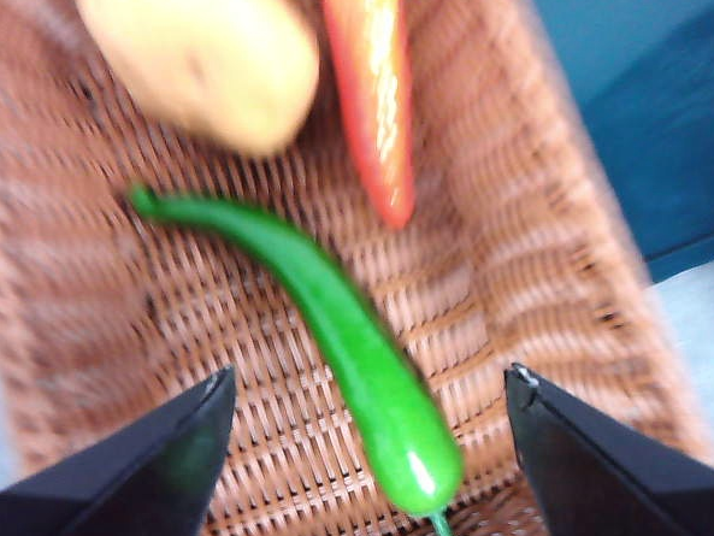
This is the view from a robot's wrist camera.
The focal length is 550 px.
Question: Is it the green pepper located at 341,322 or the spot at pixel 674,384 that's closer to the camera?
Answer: The spot at pixel 674,384.

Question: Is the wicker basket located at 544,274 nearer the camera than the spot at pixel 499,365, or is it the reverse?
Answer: The wicker basket located at 544,274.

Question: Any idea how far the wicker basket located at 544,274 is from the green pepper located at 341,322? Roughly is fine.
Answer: Roughly 3 in.

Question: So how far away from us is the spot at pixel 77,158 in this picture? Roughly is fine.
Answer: Roughly 9 in.

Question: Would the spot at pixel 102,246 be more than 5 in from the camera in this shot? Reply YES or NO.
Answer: YES.

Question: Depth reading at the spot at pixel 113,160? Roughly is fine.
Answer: Roughly 9 in.

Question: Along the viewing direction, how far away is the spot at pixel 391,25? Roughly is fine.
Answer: Roughly 8 in.

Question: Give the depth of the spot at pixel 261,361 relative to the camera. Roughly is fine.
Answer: Roughly 9 in.

